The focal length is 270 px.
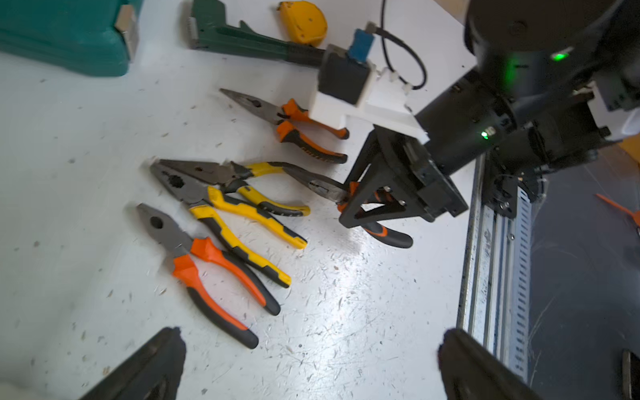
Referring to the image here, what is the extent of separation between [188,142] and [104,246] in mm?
118

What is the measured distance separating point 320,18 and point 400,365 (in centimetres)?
43.2

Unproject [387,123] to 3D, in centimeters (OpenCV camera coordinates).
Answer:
(5.0, -5.3, 19.6)

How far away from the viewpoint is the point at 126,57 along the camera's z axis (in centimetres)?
25.0

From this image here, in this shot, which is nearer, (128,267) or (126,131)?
(128,267)

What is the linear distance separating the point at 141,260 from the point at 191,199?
0.217 ft

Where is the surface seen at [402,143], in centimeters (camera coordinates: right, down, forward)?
(6.4, -4.2, 21.2)

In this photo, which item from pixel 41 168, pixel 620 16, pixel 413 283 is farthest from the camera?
pixel 413 283

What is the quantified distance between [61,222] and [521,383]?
315 mm

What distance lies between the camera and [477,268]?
16.11 inches

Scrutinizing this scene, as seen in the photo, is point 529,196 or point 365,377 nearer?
point 365,377

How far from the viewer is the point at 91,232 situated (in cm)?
23.2

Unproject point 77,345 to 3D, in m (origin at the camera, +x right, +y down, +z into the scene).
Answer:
(-0.195, 0.109, 0.214)

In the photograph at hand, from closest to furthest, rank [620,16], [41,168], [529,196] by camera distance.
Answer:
[620,16] → [41,168] → [529,196]

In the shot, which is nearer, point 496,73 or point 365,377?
point 496,73

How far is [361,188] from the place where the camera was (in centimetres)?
23.8

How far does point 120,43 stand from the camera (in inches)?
9.16

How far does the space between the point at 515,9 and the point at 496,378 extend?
5.62 inches

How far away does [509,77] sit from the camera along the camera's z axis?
15.5 centimetres

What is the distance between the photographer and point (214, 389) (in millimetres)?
247

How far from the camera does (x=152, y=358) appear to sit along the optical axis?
0.078 meters

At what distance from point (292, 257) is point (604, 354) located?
0.573 m

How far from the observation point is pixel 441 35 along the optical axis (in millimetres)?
506
